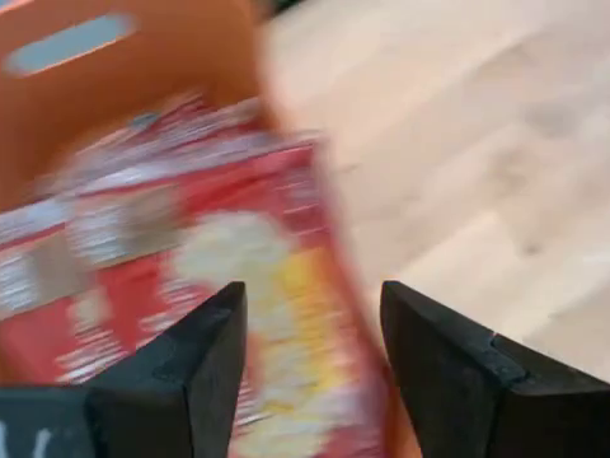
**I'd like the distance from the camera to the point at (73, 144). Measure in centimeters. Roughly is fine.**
28 centimeters.

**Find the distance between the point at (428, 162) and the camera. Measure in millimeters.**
313 millimeters.

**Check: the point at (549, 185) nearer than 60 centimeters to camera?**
Yes.

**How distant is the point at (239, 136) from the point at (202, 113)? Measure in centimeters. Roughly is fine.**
4 centimeters.

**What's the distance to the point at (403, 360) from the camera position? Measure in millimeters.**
95 millimeters.

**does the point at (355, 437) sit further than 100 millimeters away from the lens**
Yes.

